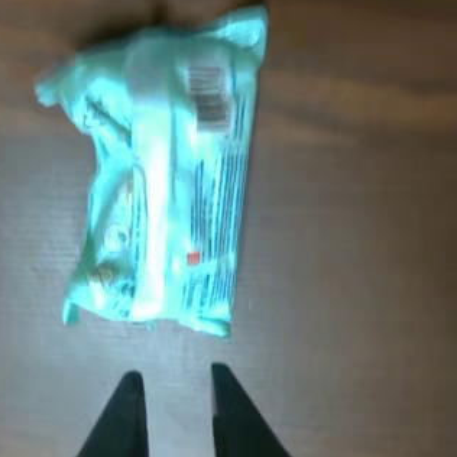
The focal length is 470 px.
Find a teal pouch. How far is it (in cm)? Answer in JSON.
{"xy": [154, 91], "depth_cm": 15.0}
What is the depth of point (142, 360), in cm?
23.5
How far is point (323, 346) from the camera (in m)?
0.23
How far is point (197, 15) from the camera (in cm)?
16.9
